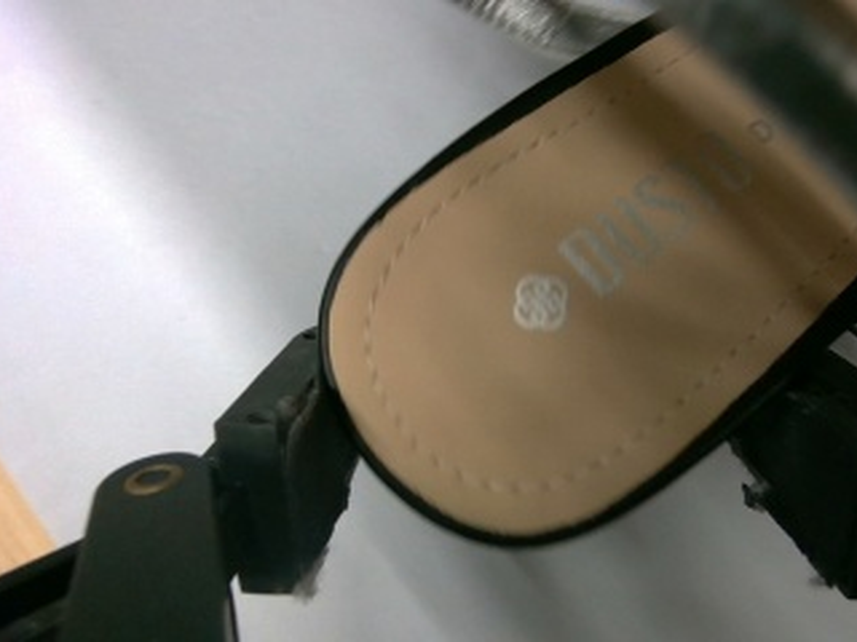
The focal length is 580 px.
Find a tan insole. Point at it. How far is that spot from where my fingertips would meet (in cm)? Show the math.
Where the fingertips would meet: at (540, 354), depth ≈ 11.2 cm
Tan insole: at (579, 287), depth ≈ 7.6 cm
Forward = object depth − fingertip depth = 7.6 − 11.2 = -3.6 cm
Right of the fingertips ≈ 0.2 cm
Down from the fingertips ≈ -1.1 cm
Distance = √(forward² + right² + down²) = √((-3.6)² + 0.2² + (-1.1)²) = 3.8 cm
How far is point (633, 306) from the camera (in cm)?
7.6
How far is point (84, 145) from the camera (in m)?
0.141
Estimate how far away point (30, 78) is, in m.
0.144
